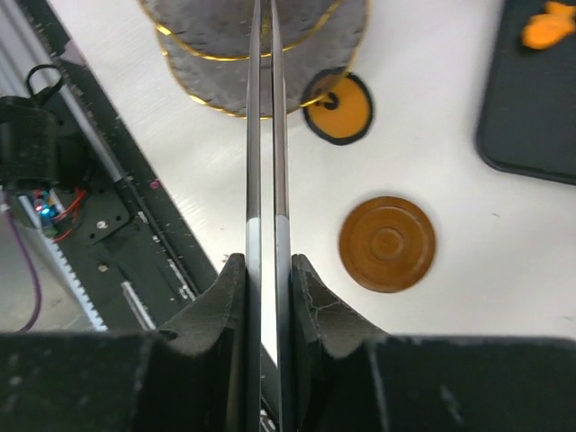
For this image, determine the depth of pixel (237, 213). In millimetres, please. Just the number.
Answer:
464
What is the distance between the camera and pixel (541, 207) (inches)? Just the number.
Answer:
17.4
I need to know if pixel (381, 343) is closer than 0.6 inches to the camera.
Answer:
No.
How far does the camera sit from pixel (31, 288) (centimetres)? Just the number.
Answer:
47.6
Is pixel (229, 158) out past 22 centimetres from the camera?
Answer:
Yes.
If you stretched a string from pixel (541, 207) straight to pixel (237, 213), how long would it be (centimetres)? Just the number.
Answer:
34.4
